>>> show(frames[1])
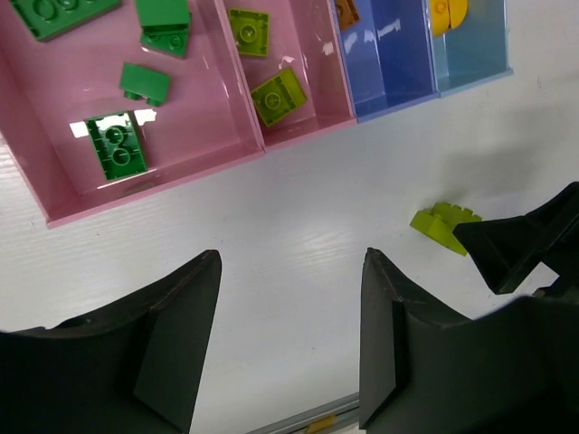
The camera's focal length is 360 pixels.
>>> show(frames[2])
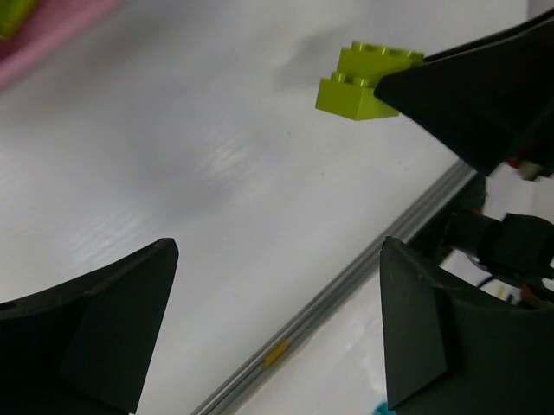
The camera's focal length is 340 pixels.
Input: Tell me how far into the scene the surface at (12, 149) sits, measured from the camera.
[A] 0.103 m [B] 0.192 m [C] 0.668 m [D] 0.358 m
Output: [B]
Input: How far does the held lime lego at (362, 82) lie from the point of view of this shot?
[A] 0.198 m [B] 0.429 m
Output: [A]
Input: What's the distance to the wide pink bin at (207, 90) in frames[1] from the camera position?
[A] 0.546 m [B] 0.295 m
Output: [B]
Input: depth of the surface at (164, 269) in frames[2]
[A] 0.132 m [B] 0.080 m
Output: [A]
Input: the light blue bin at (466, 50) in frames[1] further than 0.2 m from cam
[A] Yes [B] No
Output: [A]
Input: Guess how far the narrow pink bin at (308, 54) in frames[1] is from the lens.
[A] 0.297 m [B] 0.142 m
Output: [A]
